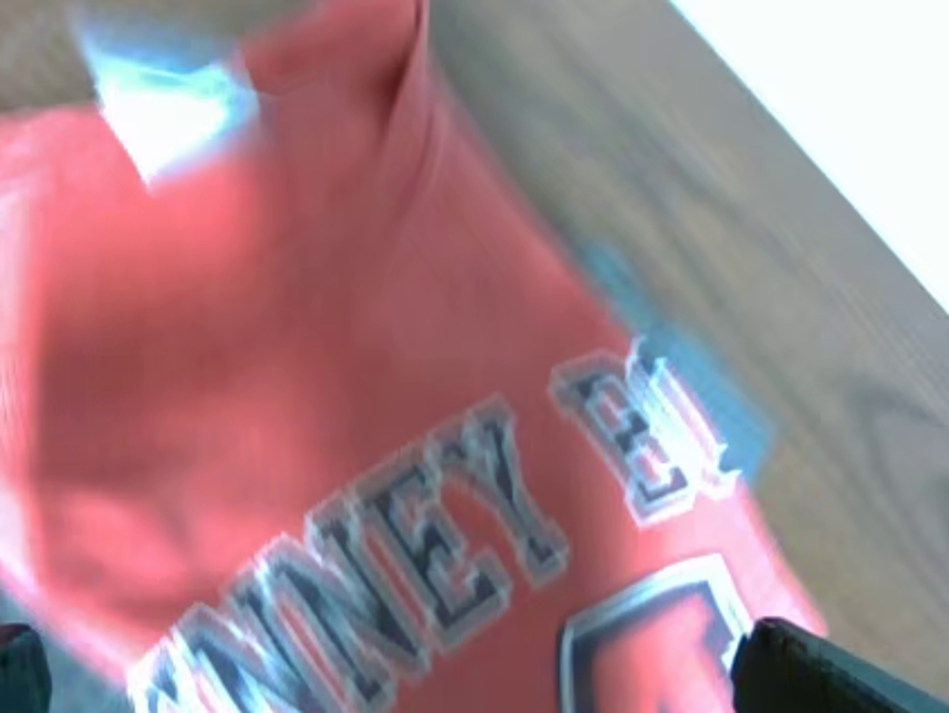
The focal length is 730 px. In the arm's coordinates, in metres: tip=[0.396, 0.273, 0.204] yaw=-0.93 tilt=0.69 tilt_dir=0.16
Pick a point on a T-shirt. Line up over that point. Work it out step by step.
T-shirt: at (401, 581)
Where the gripper would land: (203, 554)
Error right in the image ≈ 0.033 m
Error up in the image ≈ 0.001 m
Image right, in the arm's axes = (cos(yaw), sin(yaw)) = (cos(-0.93), sin(-0.93)) = (0.598, -0.802)
Image up, in the arm's axes = (-sin(yaw), cos(yaw)) = (0.802, 0.598)
Move = error right × image right + error up × image up = 0.033 × (0.598, -0.802) + 0.001 × (0.802, 0.598) = (0.021, -0.026) m
Target = tip + move = (0.396, 0.273) + (0.021, -0.026) = (0.417, 0.247) m
Length of the move = √(0.021² + (-0.026)²) = 0.033 m
Lined up to begin with (within 0.02 m)? 0.033 ≥ 0.02, so no
